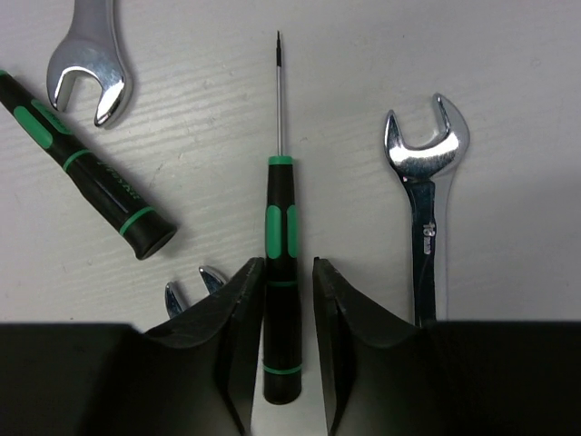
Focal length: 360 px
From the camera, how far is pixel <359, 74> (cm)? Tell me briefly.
Depth: 14 centimeters.
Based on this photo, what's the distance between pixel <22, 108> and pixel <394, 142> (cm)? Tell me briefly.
Close to 15 centimeters.
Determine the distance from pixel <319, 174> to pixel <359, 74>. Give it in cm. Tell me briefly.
Looks like 4 centimeters.
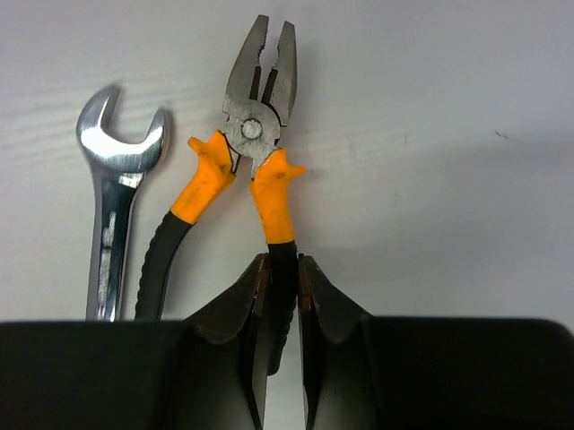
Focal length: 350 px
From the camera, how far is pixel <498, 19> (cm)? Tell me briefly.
Depth: 14 centimeters.
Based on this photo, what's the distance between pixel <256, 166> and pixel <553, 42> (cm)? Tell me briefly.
Close to 13 centimeters.
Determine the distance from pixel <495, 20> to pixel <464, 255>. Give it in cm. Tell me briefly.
Looks like 10 centimeters.
